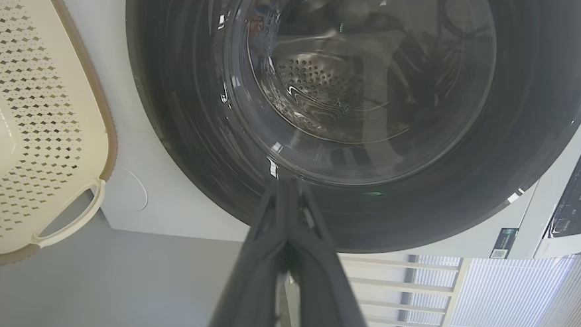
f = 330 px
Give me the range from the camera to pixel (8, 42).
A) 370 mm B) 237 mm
A) 370 mm
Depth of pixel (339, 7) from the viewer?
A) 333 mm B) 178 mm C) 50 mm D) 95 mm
A) 333 mm
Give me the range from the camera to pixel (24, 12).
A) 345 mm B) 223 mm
A) 345 mm
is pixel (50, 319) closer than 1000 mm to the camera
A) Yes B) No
A) Yes
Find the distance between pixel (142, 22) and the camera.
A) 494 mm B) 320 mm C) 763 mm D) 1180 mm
B) 320 mm
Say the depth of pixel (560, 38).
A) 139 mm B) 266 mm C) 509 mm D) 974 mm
B) 266 mm
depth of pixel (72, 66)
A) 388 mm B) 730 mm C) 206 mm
A) 388 mm
